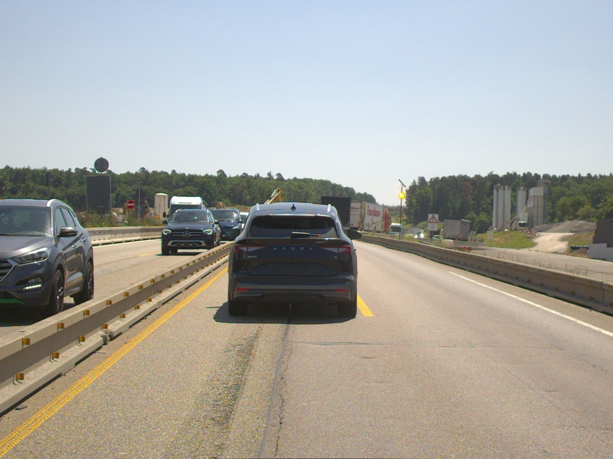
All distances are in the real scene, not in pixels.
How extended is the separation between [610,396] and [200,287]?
14.7 metres

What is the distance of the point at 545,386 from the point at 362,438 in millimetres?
3297

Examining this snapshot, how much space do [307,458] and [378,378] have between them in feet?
12.7

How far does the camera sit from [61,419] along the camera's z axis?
9455mm

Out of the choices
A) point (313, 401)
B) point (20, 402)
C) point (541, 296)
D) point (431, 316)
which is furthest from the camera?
point (541, 296)

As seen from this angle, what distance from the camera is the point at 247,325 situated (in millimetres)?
17088

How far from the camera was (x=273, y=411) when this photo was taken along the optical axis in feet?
32.6

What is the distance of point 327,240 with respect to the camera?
1714 centimetres

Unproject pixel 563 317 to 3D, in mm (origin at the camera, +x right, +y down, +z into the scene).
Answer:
(3907, 1332, 19931)

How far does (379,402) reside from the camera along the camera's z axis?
10375 mm

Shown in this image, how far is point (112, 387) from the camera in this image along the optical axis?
36.4 feet

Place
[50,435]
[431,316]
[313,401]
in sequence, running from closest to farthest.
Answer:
[50,435] < [313,401] < [431,316]

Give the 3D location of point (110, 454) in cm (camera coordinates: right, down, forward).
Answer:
(-120, 138, 807)

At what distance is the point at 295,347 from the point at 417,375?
2.45m

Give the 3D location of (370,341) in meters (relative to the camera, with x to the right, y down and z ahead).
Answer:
(0.74, 1.29, 15.25)

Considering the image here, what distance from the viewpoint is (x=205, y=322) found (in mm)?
17489

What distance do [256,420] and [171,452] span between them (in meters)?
1.26

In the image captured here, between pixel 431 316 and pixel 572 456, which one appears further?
pixel 431 316

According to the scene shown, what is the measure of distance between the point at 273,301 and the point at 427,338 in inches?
96.1

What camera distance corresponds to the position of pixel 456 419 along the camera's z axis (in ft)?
31.7

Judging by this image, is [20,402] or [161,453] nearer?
[161,453]

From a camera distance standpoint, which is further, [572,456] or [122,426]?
[122,426]

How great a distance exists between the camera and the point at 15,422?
9.26 metres
